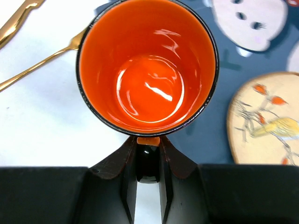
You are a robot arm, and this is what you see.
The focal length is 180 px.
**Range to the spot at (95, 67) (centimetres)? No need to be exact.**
13

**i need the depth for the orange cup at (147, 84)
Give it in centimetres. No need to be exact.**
16

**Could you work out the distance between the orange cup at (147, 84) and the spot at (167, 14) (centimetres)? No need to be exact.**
6

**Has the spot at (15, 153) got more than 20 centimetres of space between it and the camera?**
Yes

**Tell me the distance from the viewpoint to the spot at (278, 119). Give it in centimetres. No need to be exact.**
30

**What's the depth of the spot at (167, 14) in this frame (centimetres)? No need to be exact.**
12

